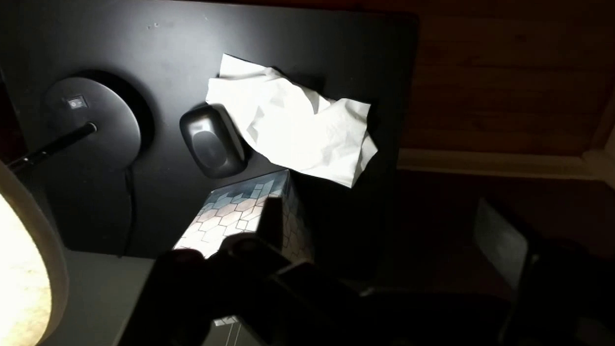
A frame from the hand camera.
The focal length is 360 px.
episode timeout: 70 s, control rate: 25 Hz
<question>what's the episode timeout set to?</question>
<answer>70 s</answer>
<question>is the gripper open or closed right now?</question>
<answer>Looks open</answer>
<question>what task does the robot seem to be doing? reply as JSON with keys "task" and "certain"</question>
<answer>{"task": "possibly reaching for something on the black tabletop", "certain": false}</answer>
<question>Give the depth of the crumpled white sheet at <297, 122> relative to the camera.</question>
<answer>16.3 inches</answer>
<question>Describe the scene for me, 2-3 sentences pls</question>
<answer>A black tabletop holds a crumpled white sheet, a small dark rounded object, a box with a hexagon pattern and the round black base of a lamp. A bright lampshade glows at the lower left, while the right side, with a wooden surface and pale trim, is dim. Dark gripper parts fill much of the bottom of the view.</answer>
